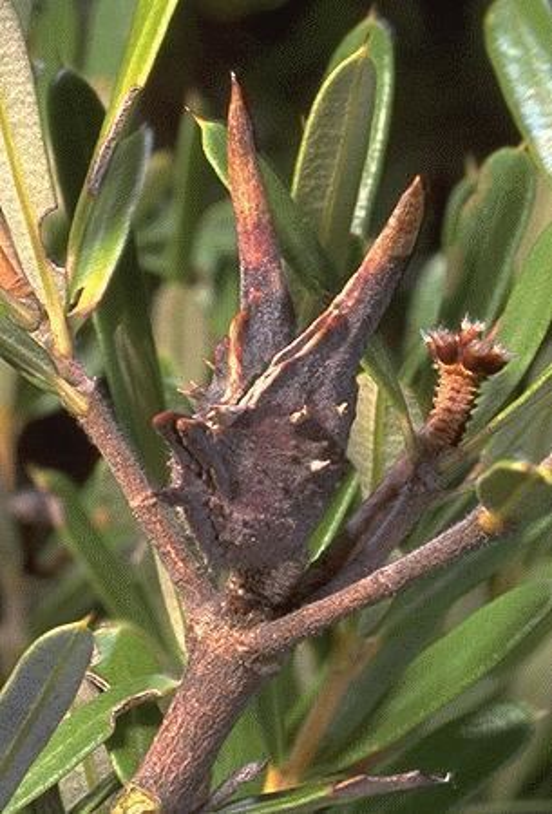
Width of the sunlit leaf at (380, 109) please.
8 mm.

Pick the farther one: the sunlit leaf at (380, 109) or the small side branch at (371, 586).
The sunlit leaf.

